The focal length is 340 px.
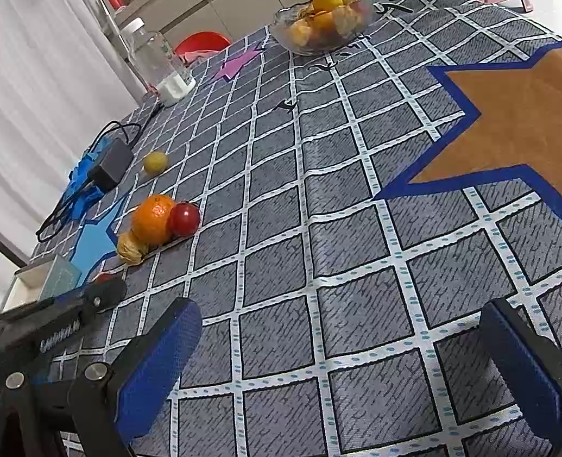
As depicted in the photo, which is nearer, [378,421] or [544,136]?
[378,421]

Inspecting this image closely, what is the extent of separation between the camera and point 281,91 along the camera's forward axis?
0.306 meters

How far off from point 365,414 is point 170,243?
0.615 ft

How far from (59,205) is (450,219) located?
64.3 centimetres

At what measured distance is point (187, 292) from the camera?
0.655 ft

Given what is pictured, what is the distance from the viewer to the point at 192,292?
0.196 metres

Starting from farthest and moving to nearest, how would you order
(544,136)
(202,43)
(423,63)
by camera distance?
(202,43), (423,63), (544,136)

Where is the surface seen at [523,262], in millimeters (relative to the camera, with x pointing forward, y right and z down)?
(103, 91, 15)

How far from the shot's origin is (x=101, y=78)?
131.5 cm

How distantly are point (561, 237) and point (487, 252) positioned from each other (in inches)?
1.27

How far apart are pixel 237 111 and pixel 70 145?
1140 mm

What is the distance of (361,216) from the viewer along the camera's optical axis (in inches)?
6.42

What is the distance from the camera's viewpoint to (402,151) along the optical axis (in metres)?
0.174

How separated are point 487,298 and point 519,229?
3.3 cm

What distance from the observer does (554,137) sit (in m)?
0.118

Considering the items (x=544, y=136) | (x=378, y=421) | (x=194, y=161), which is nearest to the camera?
(x=378, y=421)

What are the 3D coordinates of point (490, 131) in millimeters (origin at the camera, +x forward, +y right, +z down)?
(146, 109, -51)

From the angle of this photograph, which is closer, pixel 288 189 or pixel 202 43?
pixel 288 189

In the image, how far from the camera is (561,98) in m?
0.123

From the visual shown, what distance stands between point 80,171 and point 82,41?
1203 mm

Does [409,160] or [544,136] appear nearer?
[544,136]

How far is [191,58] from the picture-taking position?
121.8 cm

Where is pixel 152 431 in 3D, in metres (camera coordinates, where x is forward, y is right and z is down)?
(0.149, -0.074, 0.110)
